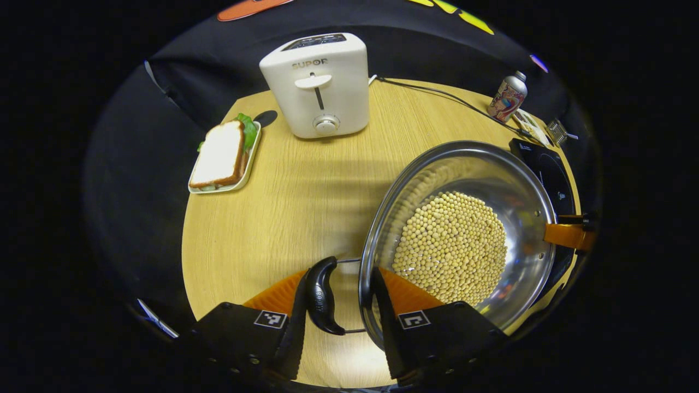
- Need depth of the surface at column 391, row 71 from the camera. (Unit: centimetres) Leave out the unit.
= 32.1
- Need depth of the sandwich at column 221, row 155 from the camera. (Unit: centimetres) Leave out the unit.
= 21.2
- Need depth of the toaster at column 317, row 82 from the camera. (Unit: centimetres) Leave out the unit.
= 14.0
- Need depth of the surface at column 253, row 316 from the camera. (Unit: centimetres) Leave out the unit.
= 5.9
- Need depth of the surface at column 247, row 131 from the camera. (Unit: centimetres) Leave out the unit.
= 23.4
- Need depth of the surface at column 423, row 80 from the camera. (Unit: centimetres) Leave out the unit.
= 32.8
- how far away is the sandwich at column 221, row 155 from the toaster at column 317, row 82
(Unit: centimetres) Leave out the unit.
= 18.8
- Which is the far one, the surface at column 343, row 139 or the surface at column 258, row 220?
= surface at column 343, row 139
